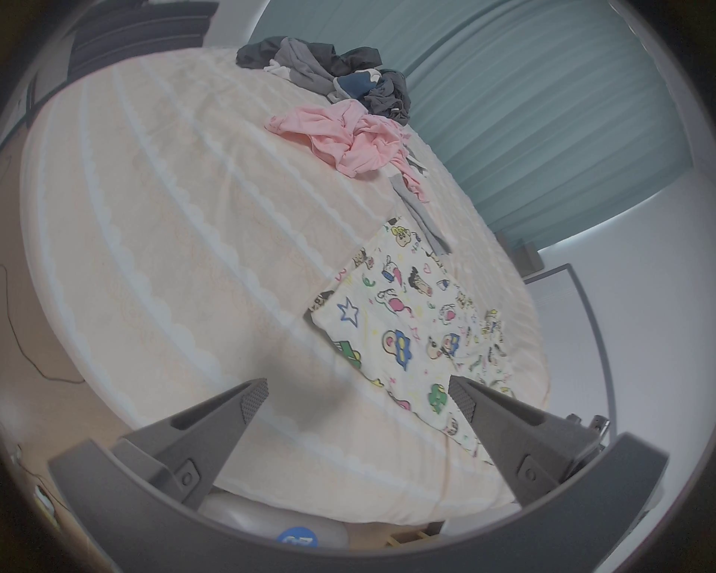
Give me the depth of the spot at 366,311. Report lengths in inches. The spot at 366,311 sits about 7.7 inches away.
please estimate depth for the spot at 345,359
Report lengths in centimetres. About 19.9 centimetres from the camera.
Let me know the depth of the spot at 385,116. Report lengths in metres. Its depth is about 0.445 metres.
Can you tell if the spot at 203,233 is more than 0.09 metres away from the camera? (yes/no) yes
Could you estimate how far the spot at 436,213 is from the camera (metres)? The camera is 0.515 metres from the spot at 436,213.
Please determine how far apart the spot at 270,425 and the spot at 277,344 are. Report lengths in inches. Roughly 2.8 inches.
